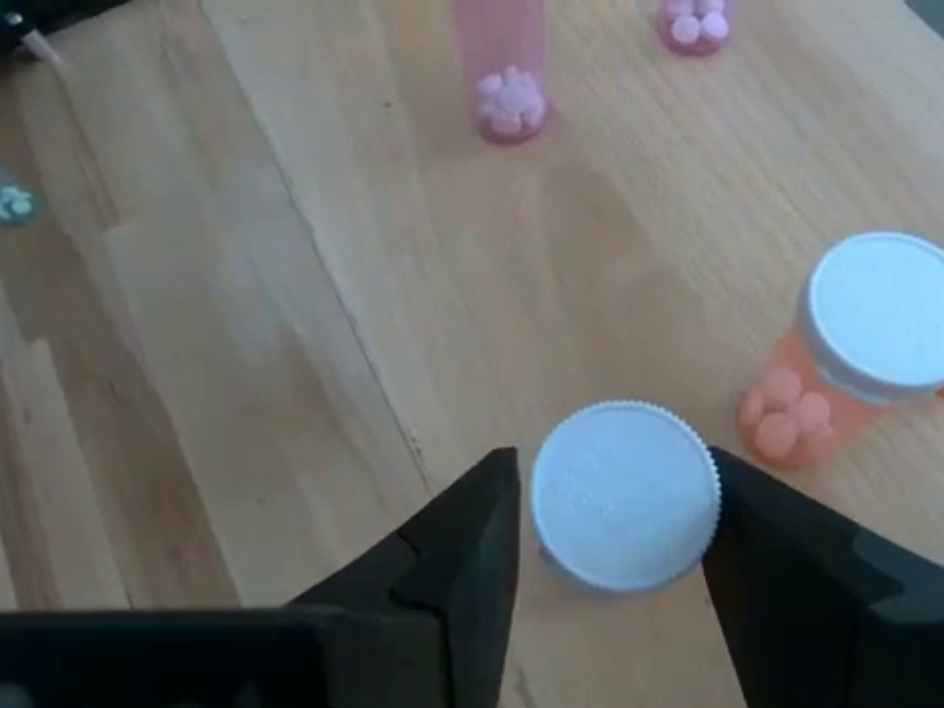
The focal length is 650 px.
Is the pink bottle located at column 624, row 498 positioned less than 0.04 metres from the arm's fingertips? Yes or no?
yes
